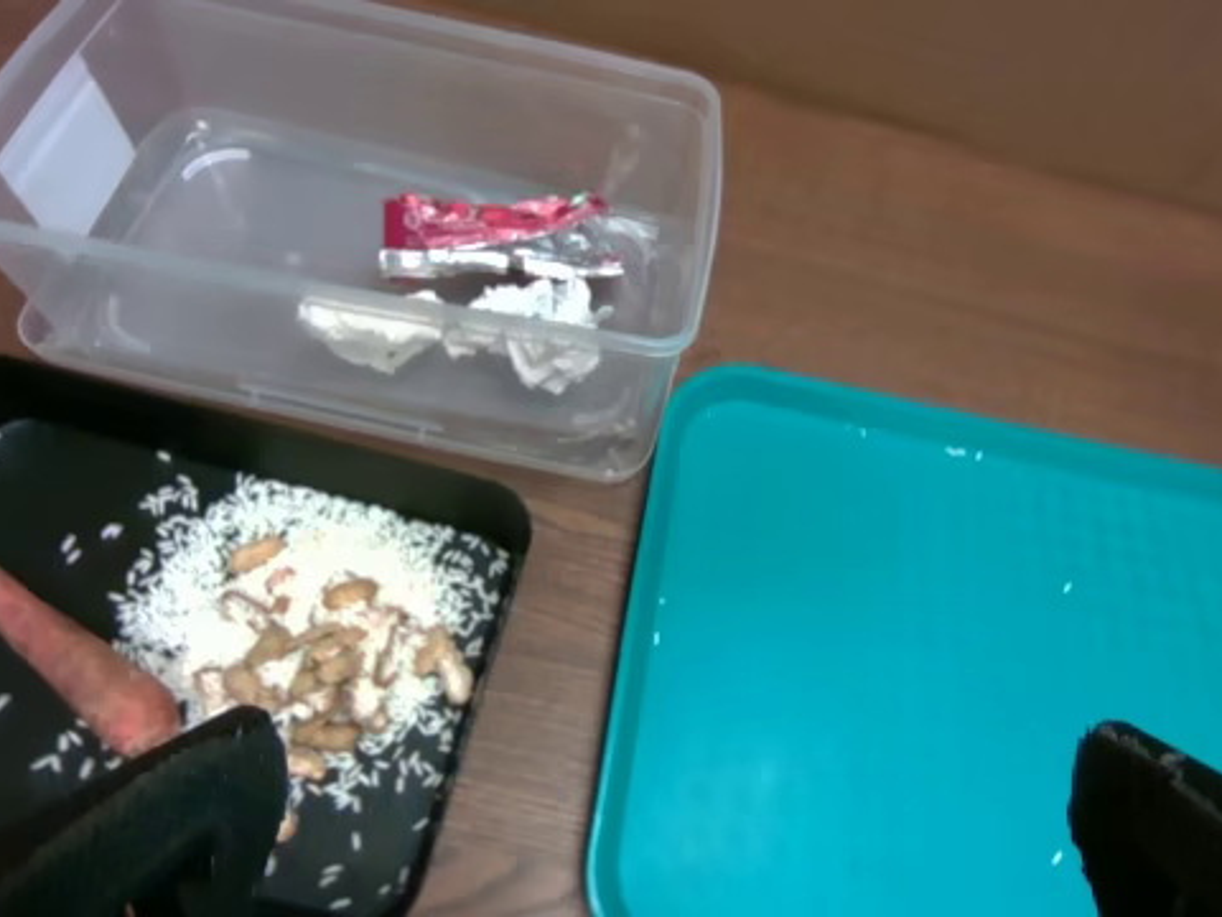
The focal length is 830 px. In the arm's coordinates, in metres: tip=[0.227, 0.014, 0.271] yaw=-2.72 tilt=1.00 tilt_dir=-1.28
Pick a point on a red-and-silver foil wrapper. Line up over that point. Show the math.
Red-and-silver foil wrapper: at (540, 238)
Spot straight below the gripper: (540, 886)
Offset right in the image ≈ -0.031 m
Offset up in the image ≈ 0.308 m
Image right, in the arm's axes = (cos(yaw), sin(yaw)) = (cos(-2.72), sin(-2.72)) = (-0.912, -0.409)
Image up, in the arm's axes = (-sin(yaw), cos(yaw)) = (0.409, -0.912)
Move = offset right × image right + offset up × image up = -0.031 × (-0.912, -0.409) + 0.308 × (0.409, -0.912) = (0.154, -0.268) m
Target = tip + move = (0.227, 0.014) + (0.154, -0.268) = (0.381, -0.254) m
Length of the move = √(0.154² + (-0.268)²) = 0.309 m
Already lined up (within 0.02 m)? 0.309 ≥ 0.02, so no
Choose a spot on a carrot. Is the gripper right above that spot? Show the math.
Carrot: at (115, 696)
Spot straight below the gripper: (540, 886)
Offset right in the image ≈ -0.166 m
Offset up in the image ≈ 0.058 m
Image right, in the arm's axes = (cos(yaw), sin(yaw)) = (cos(-2.72), sin(-2.72)) = (-0.912, -0.409)
Image up, in the arm's axes = (-sin(yaw), cos(yaw)) = (0.409, -0.912)
Move = offset right × image right + offset up × image up = -0.166 × (-0.912, -0.409) + 0.058 × (0.409, -0.912) = (0.175, 0.015) m
Target = tip + move = (0.227, 0.014) + (0.175, 0.015) = (0.402, 0.029) m
Length of the move = √(0.175² + 0.015²) = 0.176 m
Lined up (within 0.02 m)? 0.176 ≥ 0.02, so no
